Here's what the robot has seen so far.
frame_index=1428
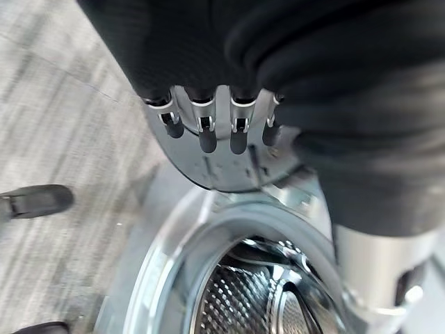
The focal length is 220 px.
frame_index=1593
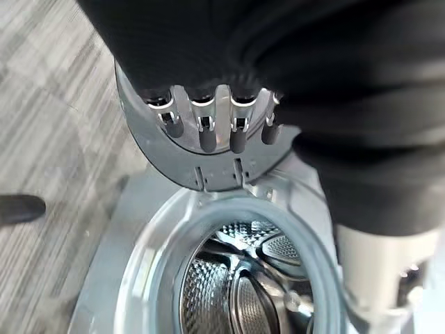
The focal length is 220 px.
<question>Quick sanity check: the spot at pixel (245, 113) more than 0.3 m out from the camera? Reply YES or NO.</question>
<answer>NO.</answer>
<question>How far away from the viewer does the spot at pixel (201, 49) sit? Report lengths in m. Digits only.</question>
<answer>0.07</answer>
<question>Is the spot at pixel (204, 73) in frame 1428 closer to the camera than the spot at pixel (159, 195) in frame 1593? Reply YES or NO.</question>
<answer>YES.</answer>
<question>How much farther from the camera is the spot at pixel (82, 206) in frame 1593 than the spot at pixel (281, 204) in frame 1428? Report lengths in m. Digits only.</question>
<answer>0.30</answer>
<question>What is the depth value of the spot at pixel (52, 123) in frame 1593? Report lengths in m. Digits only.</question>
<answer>0.53</answer>
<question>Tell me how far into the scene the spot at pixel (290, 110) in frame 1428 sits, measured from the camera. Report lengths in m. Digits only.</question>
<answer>0.07</answer>
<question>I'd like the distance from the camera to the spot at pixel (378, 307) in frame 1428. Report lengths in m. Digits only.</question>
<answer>0.08</answer>
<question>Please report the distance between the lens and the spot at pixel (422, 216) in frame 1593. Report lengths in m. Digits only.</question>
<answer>0.06</answer>
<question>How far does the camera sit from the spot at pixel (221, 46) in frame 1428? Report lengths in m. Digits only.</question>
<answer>0.06</answer>
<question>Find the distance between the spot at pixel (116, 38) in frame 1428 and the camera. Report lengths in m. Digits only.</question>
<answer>0.07</answer>
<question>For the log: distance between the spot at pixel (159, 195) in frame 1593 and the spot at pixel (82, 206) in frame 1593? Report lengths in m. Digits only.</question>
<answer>0.22</answer>
